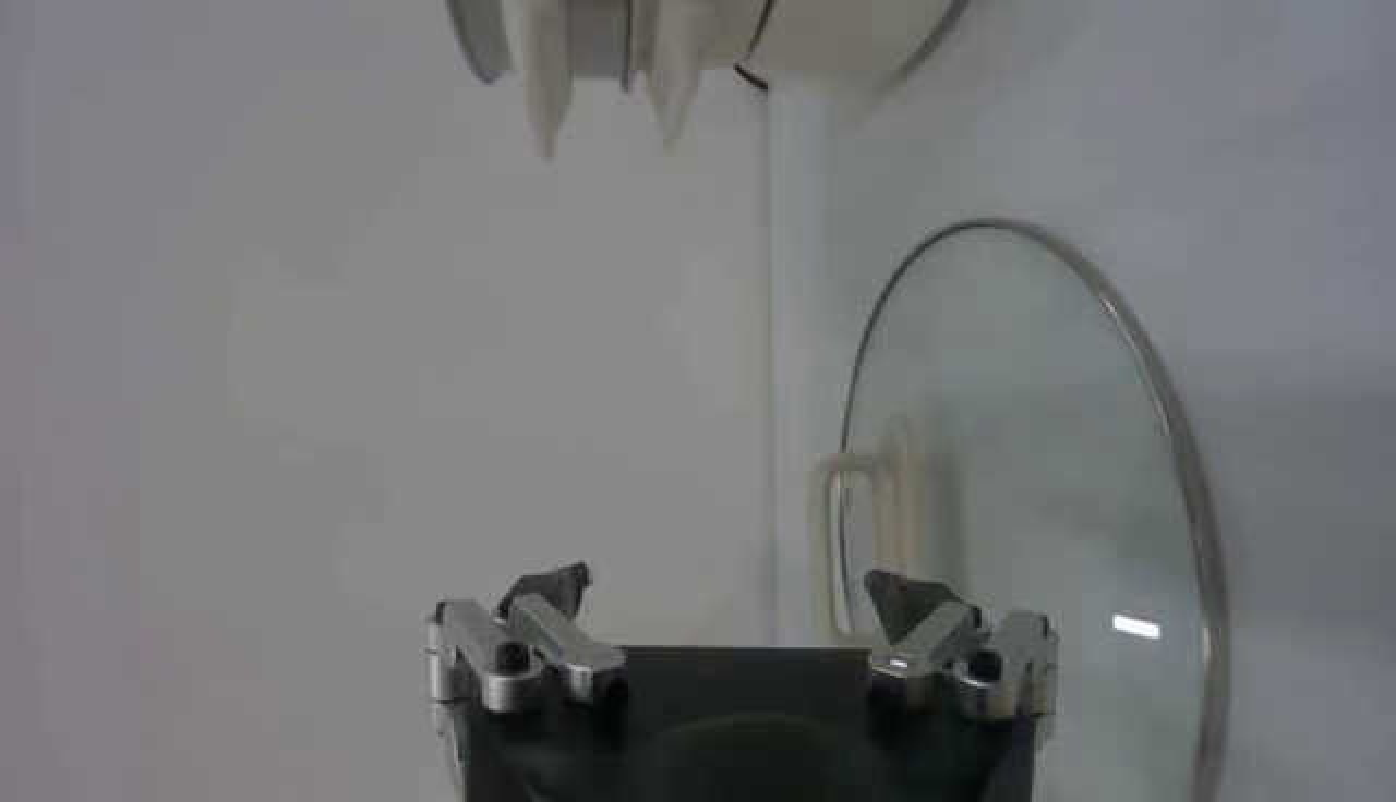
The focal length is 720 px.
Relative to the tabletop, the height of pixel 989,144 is 0.000 m.
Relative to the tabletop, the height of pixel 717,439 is 0.049 m.
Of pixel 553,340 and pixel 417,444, pixel 553,340 is lower.
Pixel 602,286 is 0.147 m above the tabletop.
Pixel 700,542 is 0.068 m above the tabletop.
